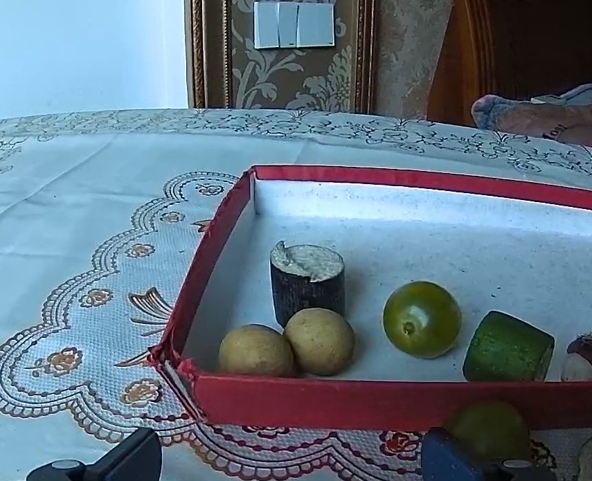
The range from the camera to the spot at column 480, row 260 is 0.30 m.
Along the camera's viewing axis, the spot at column 16, row 5 is 0.70 m out.
The picture puts the spot at column 498, row 261 at a depth of 0.30 m.
